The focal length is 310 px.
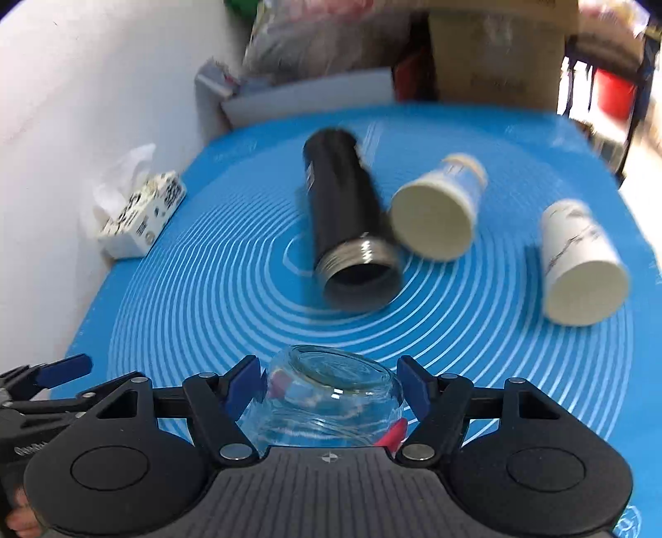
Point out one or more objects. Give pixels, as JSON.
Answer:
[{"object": "clear glass cup", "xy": [331, 397]}]

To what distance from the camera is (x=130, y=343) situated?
0.919 feet

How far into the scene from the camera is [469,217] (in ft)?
0.647

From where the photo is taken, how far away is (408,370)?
0.382 ft

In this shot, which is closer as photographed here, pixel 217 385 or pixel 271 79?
pixel 217 385

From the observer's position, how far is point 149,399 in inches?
2.83

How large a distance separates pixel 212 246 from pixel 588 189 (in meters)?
0.444

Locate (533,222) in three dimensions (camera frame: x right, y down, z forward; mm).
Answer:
(191, -64, 242)

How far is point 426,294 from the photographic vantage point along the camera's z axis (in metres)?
0.231

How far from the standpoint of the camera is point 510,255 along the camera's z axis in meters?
0.230

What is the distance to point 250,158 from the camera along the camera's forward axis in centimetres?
44.7

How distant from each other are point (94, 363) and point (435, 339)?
36.3 cm

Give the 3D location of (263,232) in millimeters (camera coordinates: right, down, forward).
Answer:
(-73, -62, 323)

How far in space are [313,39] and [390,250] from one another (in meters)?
0.494

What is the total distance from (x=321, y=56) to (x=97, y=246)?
49.4 cm

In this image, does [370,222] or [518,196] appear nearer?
[370,222]

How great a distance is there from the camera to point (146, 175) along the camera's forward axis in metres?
0.376

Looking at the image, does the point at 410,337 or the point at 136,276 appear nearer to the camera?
the point at 410,337
